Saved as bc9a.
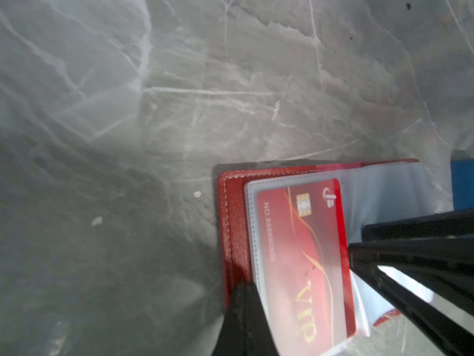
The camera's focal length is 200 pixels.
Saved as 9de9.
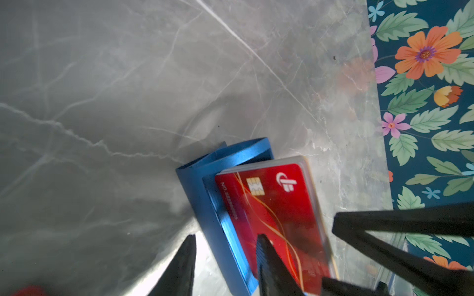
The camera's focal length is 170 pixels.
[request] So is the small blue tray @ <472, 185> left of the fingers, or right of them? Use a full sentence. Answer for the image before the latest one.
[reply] Relative to the gripper, the small blue tray @ <472, 185> is on the right.
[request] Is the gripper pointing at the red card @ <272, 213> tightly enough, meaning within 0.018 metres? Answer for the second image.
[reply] Nope.
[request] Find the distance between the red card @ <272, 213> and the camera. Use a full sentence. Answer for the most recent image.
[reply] From the lens, the red card @ <272, 213> is about 0.09 metres away.
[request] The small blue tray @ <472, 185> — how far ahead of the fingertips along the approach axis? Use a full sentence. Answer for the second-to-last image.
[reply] The axial distance from the jaws to the small blue tray @ <472, 185> is 0.09 metres.
